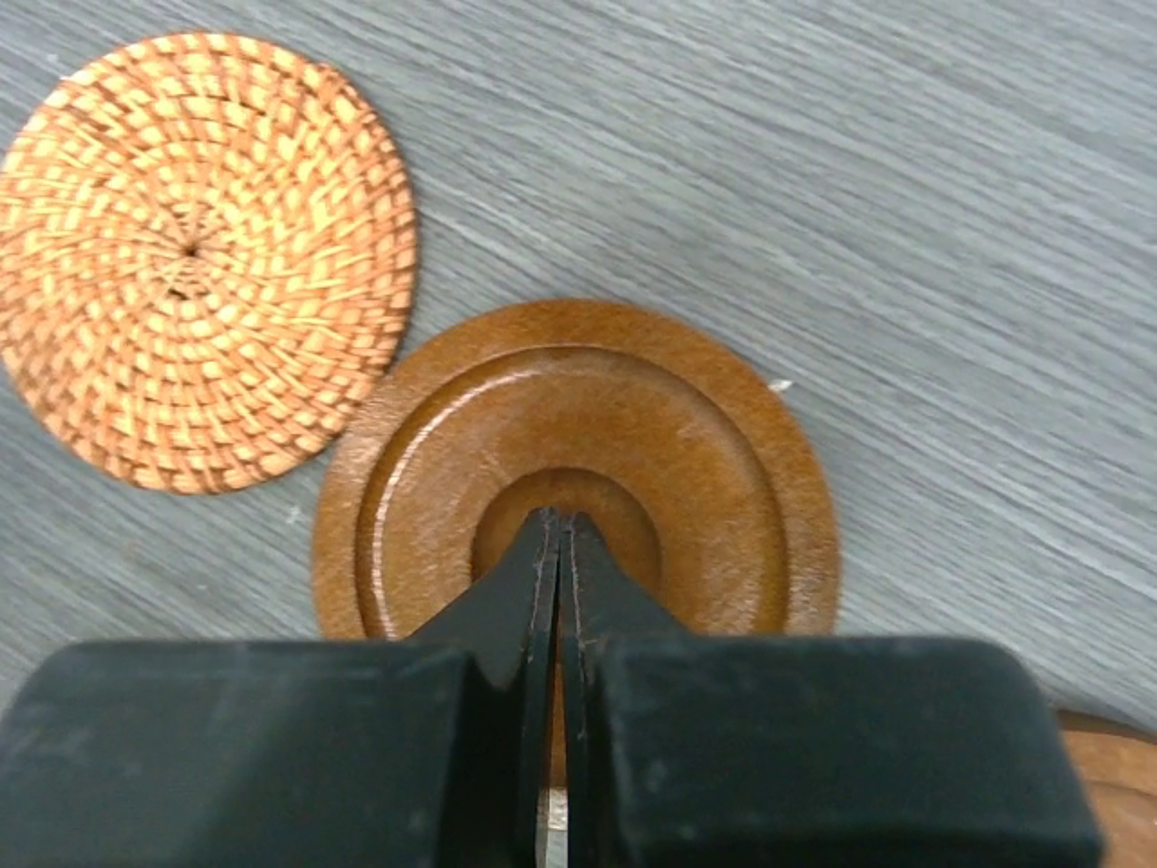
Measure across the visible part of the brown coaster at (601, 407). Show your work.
Real size ≈ 10.3 cm
Edge pixels: (330, 471), (818, 464)
Size in the image = √((818 - 330)² + (471 - 464)²) = 488 px
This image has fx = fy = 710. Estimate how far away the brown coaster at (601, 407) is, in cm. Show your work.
Distance = focal length × real size / size in the image = 710 × 10.3 / 488 = 15.0 cm
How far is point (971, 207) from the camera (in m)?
0.147
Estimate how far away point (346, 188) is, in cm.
15.7
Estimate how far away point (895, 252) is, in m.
0.149
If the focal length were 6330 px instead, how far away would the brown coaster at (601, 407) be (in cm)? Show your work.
Distance = focal length × real size / size in the image = 6330 × 10.3 / 488 = 133.6 cm
